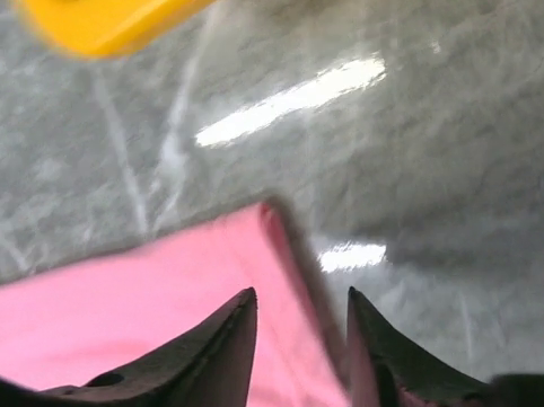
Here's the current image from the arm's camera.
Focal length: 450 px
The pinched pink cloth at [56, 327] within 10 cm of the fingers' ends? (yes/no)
No.
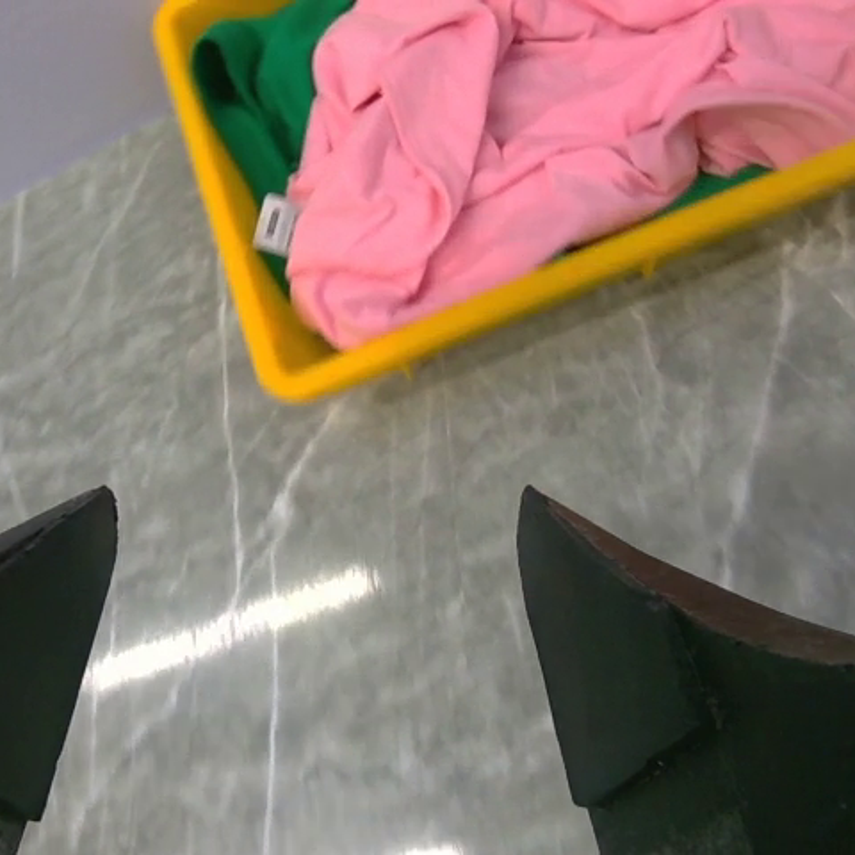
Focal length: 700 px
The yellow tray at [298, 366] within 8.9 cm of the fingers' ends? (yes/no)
No.
